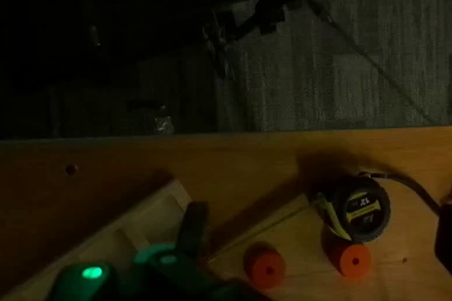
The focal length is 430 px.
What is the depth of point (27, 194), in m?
0.36
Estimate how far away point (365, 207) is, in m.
0.41
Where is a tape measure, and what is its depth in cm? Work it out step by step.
Location: (352, 204)
Edges: (341, 178), (371, 240)
Span in the image = sqrt((371 - 341)**2 + (240 - 178)**2) = 69 px
Real span ~ 6.5 cm
Depth = focal length * real span / span in the image = 430 * 6.5 / 69 = 40.5 cm
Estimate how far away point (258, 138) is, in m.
0.41
